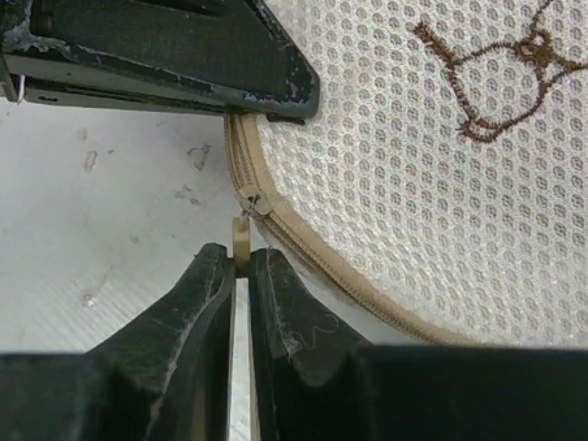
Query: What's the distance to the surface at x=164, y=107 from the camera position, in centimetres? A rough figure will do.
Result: 16
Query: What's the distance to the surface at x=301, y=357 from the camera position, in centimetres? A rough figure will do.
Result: 8
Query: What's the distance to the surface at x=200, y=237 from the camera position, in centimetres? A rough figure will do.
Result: 27
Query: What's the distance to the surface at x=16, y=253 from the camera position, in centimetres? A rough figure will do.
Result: 28
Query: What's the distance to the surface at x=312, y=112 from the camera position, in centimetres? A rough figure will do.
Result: 15
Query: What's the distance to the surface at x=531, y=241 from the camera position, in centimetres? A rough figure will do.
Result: 16
